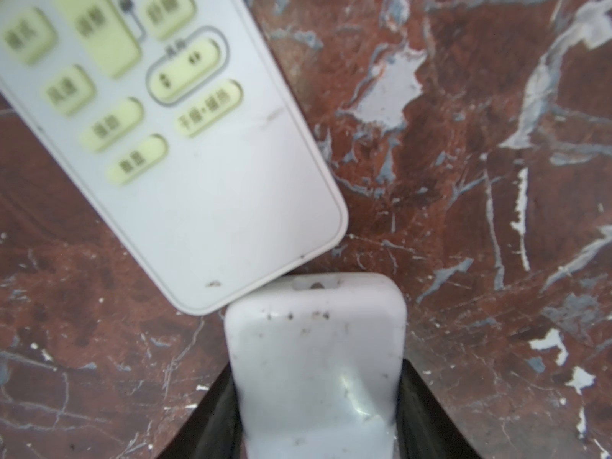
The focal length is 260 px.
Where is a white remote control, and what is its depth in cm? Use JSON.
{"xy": [146, 87], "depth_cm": 5.7}
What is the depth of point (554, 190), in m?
0.08
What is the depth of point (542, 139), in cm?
7.2
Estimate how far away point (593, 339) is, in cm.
9.3
